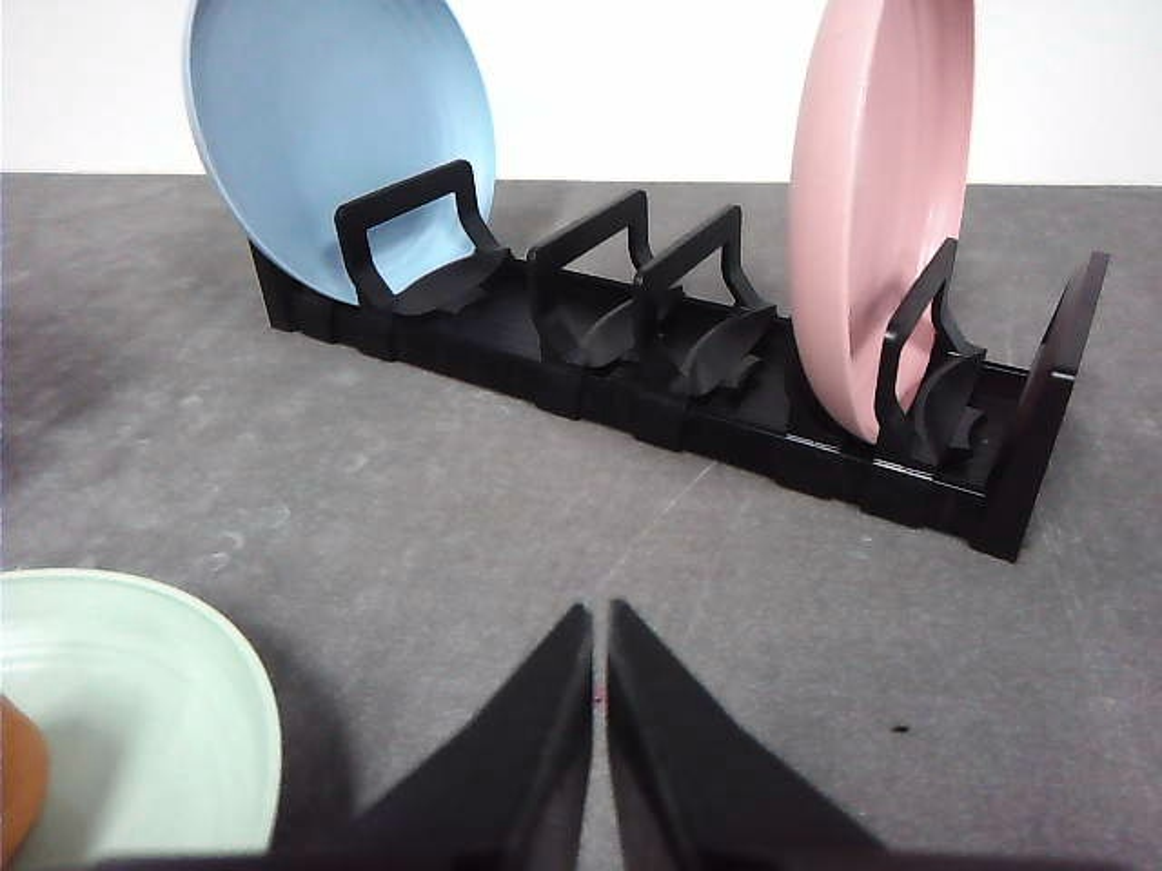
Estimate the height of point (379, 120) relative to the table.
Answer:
It's 9.9 cm up.
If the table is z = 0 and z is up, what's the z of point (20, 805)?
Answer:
It's 2.3 cm up.
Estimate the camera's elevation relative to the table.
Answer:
It's 21.1 cm up.
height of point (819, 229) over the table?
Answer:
Its height is 12.1 cm.
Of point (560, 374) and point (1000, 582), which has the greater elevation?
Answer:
It's point (560, 374).
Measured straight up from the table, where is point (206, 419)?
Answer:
Its height is 0.0 cm.
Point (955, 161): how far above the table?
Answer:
It's 9.6 cm up.
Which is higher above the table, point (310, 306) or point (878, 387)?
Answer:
It's point (878, 387).
